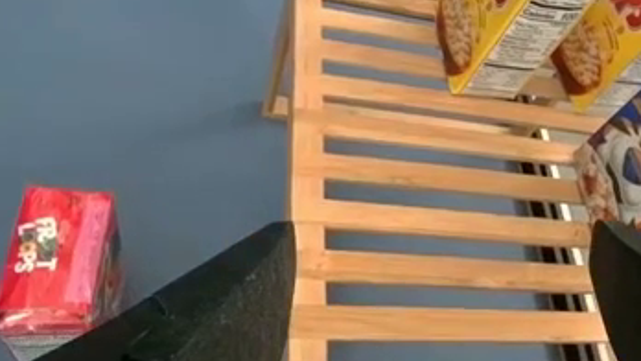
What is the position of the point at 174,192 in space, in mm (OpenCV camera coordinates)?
(-108, 8, 474)

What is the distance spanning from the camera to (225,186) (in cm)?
48.6

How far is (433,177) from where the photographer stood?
322 millimetres

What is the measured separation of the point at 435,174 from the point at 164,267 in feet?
0.712

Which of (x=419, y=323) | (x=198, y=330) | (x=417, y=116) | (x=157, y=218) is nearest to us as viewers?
(x=198, y=330)

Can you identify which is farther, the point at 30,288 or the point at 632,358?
the point at 30,288

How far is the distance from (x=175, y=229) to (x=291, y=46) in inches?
6.93

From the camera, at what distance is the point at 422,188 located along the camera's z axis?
31.9cm

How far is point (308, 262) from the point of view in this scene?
284 millimetres

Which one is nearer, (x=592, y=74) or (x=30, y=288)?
(x=30, y=288)

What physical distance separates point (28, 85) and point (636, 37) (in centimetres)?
43.9

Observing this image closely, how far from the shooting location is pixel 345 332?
0.270 metres

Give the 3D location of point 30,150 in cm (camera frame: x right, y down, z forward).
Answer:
(-20.8, -2.3, 46.6)

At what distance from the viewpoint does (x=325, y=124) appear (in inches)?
12.84

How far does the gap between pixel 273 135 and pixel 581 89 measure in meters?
0.258

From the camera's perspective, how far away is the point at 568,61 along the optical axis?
37.6 cm

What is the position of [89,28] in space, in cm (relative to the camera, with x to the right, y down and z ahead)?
(-19.4, -13.0, 53.4)

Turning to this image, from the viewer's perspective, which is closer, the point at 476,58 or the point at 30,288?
the point at 30,288

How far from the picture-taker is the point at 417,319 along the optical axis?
0.279 meters

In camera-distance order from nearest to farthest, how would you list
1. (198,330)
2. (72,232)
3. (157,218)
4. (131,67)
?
1. (198,330)
2. (72,232)
3. (157,218)
4. (131,67)

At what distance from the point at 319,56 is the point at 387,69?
41 millimetres

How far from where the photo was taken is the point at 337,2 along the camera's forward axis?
1.289 ft

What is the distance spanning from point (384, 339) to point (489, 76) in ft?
0.536
